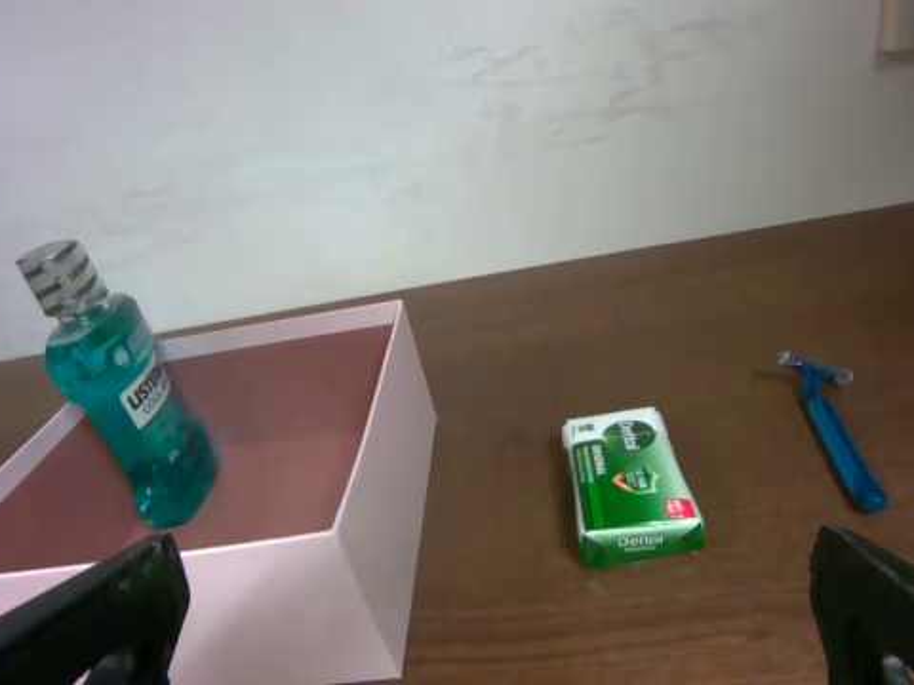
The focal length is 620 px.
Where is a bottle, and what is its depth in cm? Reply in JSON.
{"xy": [103, 362], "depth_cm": 32.8}
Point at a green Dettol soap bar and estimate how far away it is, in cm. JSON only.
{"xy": [636, 510], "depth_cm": 28.9}
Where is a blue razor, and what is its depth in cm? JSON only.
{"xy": [819, 373], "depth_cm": 37.5}
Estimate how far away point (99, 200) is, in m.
0.608
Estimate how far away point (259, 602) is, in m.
0.235
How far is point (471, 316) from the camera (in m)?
0.559
